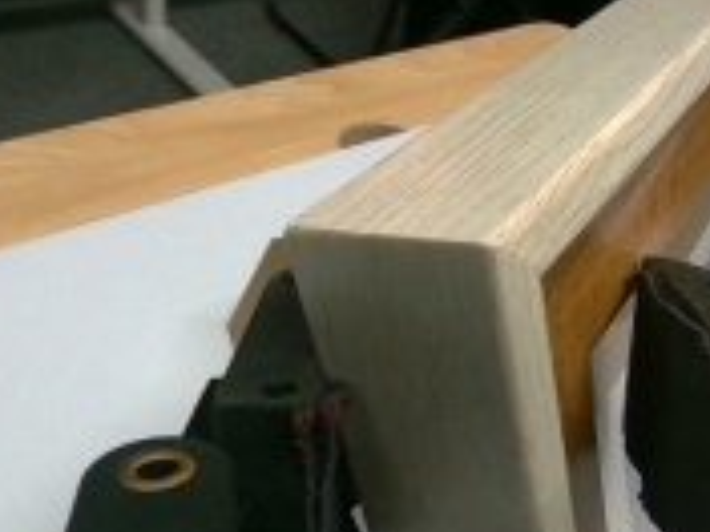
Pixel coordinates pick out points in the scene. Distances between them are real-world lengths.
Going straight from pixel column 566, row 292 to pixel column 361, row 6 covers 217.2 centimetres.
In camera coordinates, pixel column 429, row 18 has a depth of 156.9 centimetres.
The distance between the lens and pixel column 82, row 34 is 183.4 centimetres.
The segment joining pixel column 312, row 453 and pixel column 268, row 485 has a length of 0.5 centimetres.
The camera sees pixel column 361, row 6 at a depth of 216.1 centimetres.
